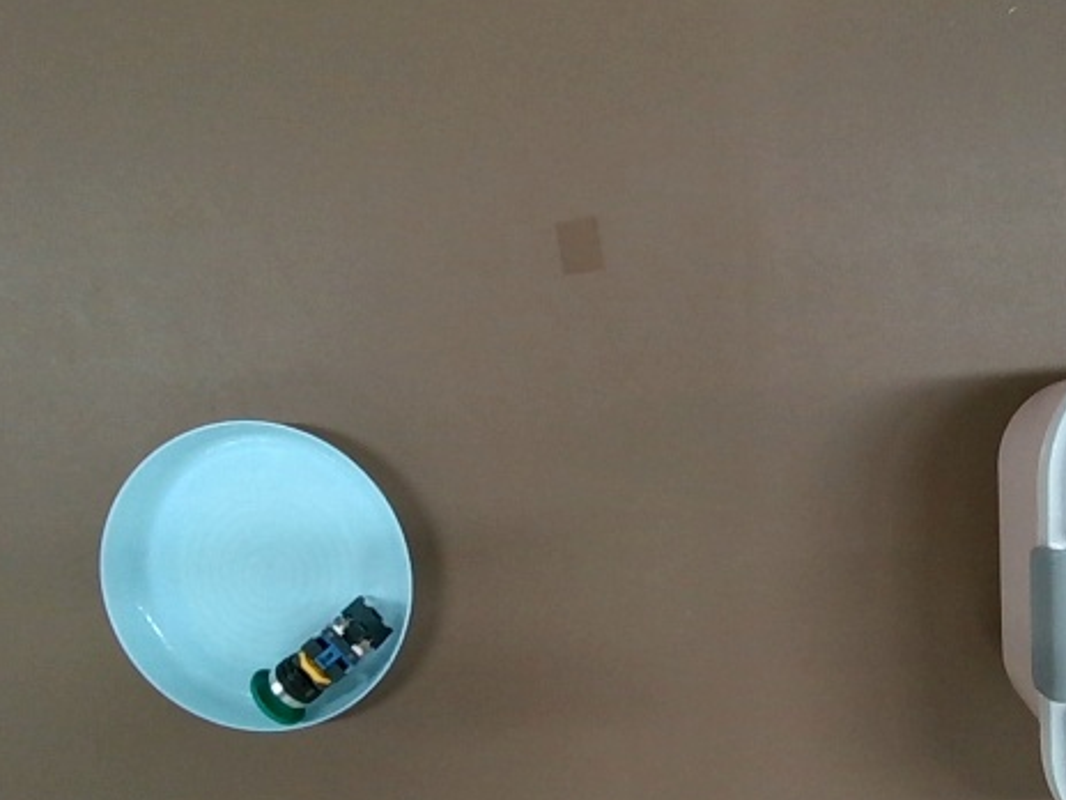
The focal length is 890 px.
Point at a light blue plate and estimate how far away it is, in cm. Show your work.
Location: (246, 529)
Edge pixels: (102, 575), (410, 575)
Apparent size = 410 - 102 = 308 px
True size ~ 18.6 cm
Distance from the camera = focal length * true size / apparent size = 890 * 18.6 / 308 = 53.7 cm
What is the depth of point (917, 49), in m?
0.479
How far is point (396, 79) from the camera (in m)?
0.494
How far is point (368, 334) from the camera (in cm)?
51.5
